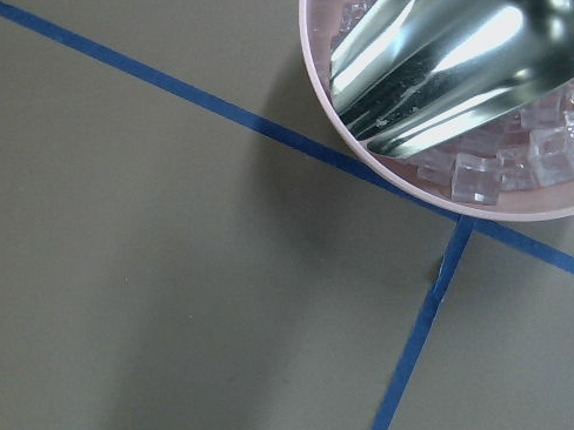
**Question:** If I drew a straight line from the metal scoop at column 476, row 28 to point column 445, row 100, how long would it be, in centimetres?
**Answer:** It comes to 3.9cm.

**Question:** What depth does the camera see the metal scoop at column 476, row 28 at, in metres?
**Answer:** Looks like 0.273m.

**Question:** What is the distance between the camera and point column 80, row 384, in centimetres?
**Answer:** About 33.9cm from the camera.

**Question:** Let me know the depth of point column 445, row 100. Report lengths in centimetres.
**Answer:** About 28.0cm.

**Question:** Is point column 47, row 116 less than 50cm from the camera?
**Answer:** yes

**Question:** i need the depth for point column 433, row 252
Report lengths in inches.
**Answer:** Close to 13.4in.

